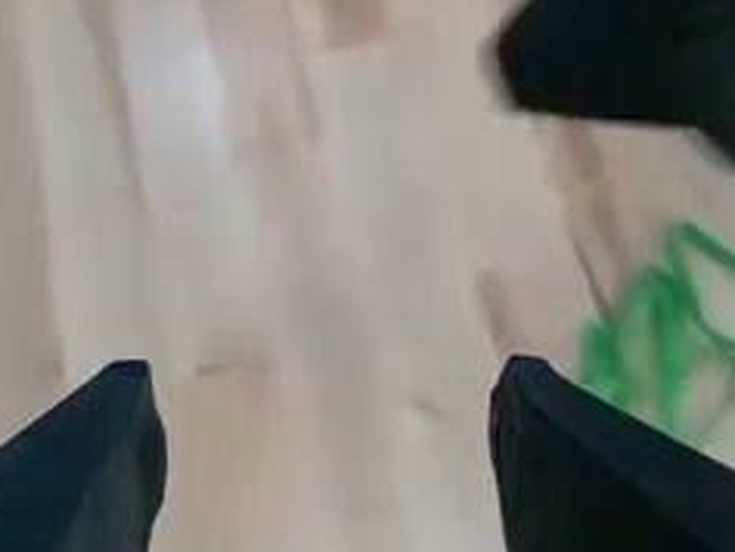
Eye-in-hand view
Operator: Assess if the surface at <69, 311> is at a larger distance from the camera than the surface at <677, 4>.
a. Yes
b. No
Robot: a. Yes
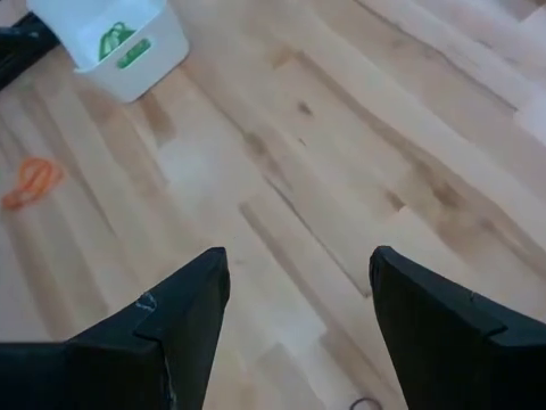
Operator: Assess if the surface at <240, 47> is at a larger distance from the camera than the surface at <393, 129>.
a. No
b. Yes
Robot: b. Yes
